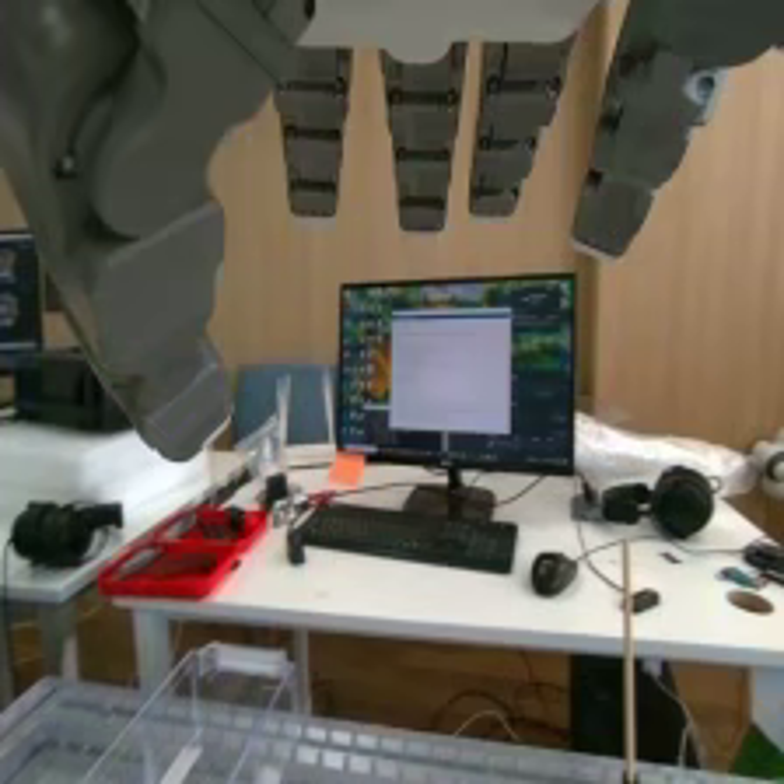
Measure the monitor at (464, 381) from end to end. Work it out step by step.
True size ≈ 52.4 cm
Opposite edges: (341, 381), (572, 381)
Size in the image = 572 - 341 = 231 px
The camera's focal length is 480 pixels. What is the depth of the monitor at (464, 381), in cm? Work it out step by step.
Distance from the camera = focal length · true size / size in the image = 480 · 52.4 / 231 = 108.9 cm
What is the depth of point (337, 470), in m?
1.123
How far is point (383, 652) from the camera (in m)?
1.983
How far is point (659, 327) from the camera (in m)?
2.379
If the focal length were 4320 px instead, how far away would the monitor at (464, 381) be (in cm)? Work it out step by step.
Distance from the camera = focal length · true size / size in the image = 4320 · 52.4 / 231 = 979.9 cm
